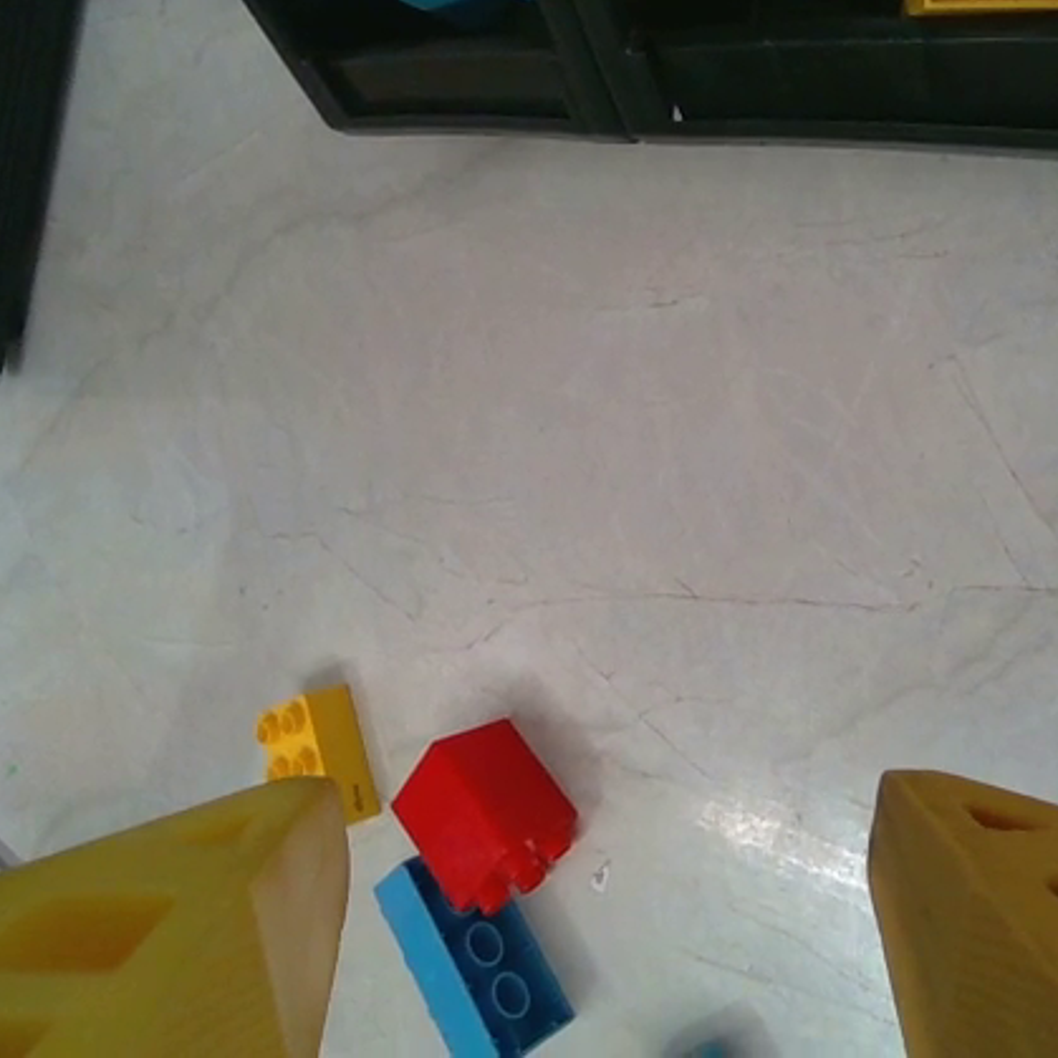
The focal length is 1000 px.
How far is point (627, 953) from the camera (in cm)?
28.5
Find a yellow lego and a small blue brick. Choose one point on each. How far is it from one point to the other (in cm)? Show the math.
Yellow lego: at (311, 731), depth ≈ 34.5 cm
Small blue brick: at (491, 993), depth ≈ 28.9 cm
Difference across the image ≈ 9.2 cm
Depth difference = 34.5 - 28.9 = 5.6 cm
Straight-line distance = sqrt(difference across the image^2 + depth difference^2) = sqrt(9.2^2 + 5.6^2) = 10.8 cm
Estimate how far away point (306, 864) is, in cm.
8.1
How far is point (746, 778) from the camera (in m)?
0.260
